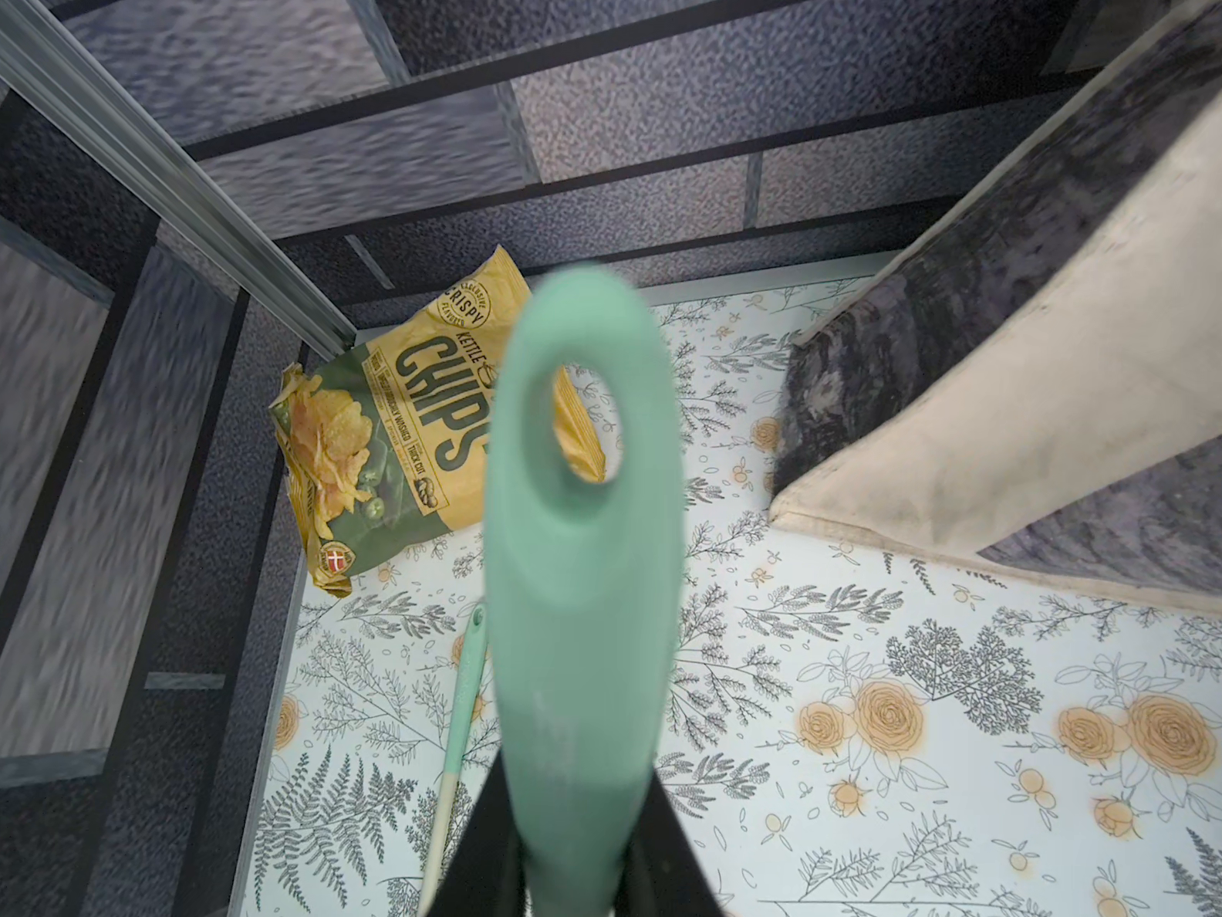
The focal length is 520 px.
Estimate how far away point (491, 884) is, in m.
0.063
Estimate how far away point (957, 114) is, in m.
0.367
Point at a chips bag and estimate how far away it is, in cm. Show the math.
Location: (393, 425)
Edges: (369, 341), (472, 525)
Apparent span = √((472 − 369)² + (525 − 341)²) = 211 px
Real span ≈ 17.0 cm
Depth = focal length × real span / apparent span = 520 × 17.0 / 211 = 41.9 cm
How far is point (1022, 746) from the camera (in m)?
0.315
